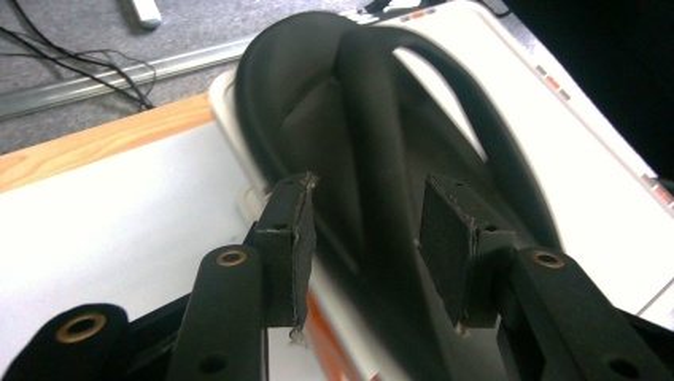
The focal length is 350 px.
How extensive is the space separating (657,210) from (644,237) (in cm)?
5.3

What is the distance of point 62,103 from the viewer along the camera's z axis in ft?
3.329

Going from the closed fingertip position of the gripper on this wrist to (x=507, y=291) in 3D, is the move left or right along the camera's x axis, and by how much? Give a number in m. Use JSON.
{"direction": "right", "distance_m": 0.026}

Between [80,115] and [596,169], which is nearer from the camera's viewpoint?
[596,169]

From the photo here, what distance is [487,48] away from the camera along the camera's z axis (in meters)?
0.532

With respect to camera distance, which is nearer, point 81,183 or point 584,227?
point 81,183

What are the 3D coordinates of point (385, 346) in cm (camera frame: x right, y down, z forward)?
(2.3, 7.4, 16.3)

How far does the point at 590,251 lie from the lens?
0.402 metres

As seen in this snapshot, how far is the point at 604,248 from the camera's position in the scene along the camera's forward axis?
1.330 ft

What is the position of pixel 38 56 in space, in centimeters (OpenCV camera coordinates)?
(-94.0, -42.5, 108.1)

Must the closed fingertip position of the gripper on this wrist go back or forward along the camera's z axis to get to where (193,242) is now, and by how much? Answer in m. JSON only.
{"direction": "forward", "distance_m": 0.224}

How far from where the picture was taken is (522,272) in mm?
67

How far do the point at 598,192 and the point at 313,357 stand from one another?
413 mm

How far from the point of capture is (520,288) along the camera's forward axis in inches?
2.58

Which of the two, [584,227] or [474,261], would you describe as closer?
[474,261]

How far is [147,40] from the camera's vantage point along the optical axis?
118.0 centimetres

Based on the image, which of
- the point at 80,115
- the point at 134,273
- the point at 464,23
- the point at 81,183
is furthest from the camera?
the point at 80,115

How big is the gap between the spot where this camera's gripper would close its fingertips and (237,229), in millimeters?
263

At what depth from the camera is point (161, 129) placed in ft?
1.322

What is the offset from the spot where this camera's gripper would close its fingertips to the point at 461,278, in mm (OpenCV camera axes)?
(19, 12, -36)

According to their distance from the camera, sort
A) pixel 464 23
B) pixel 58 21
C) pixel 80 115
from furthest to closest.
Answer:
pixel 58 21 > pixel 80 115 > pixel 464 23

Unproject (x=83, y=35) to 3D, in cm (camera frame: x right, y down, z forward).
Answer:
(-84.9, -52.1, 114.5)

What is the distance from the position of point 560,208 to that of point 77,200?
1.769 feet

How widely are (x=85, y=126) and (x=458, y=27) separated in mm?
1029

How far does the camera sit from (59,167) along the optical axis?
0.365 metres

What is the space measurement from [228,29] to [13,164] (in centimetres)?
107.3

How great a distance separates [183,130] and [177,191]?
0.084 metres
